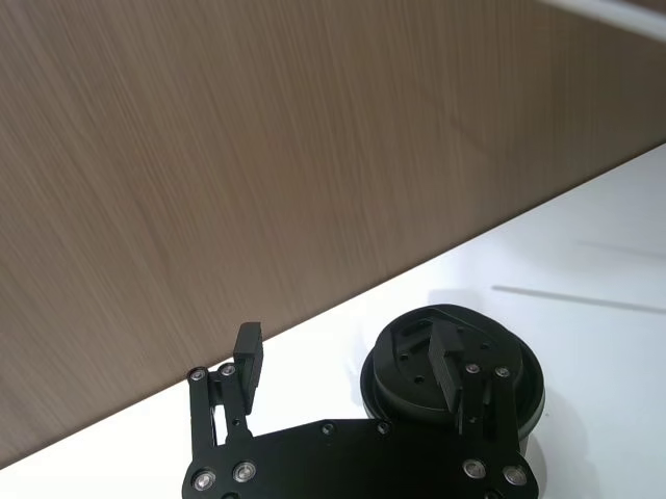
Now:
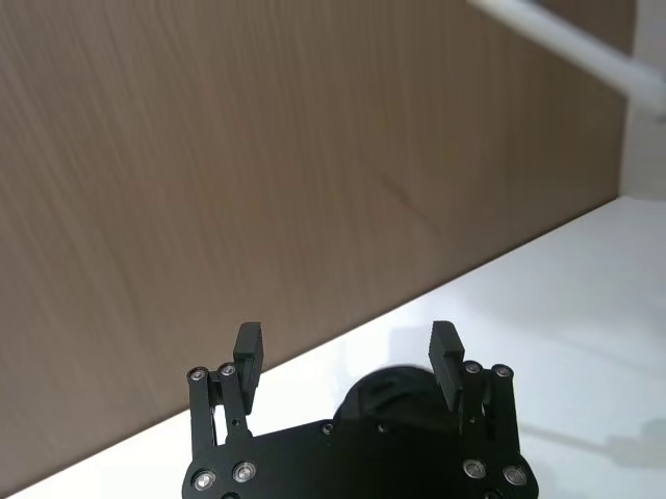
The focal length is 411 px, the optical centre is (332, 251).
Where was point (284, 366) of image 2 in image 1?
[315, 319]
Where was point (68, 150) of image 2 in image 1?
[81, 94]
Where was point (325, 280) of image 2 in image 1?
[357, 229]
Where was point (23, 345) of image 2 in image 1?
[57, 297]
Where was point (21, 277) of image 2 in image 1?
[48, 228]
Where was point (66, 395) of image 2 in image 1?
[102, 346]
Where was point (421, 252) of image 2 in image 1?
[460, 198]
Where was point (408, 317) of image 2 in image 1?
[446, 268]
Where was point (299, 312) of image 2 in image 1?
[330, 263]
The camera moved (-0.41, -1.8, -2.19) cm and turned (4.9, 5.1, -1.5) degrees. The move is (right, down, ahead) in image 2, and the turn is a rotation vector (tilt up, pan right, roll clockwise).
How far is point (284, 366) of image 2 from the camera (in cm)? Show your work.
In image 1: (315, 319)
Lens distortion: small
Corrected for the turn = (315, 319) rotated by (-4.9, -5.1, 1.5) degrees = (275, 355)
Disparity in y = 355 − 366 = -11 px
Pixels from centre = 355 − 251 = 104 px
Depth = (focal length × move down − pixels from centre × move ahead) / disparity = (411 × (-1.8) − 104 × (-2.19)) / (-11) = (-739.8 − (-227.76)) / (-11) = -512.04 / (-11) = 46.5 cm
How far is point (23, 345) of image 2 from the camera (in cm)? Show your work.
In image 1: (57, 297)
Lens distortion: small
Corrected for the turn = (57, 297) rotated by (-4.9, -5.1, 1.5) degrees = (-5, 329)
Disparity in x = -5 − 23 = -28 px
Pixels from centre = -5 − 332 = -337 px
Depth = (focal length × move right − pixels from centre × move ahead) / disparity = (411 × (-0.41) − (-337) × (-2.19)) / (-28) = (-168.51 − 738.03) / (-28) = -906.54 / (-28) = 32.4 cm
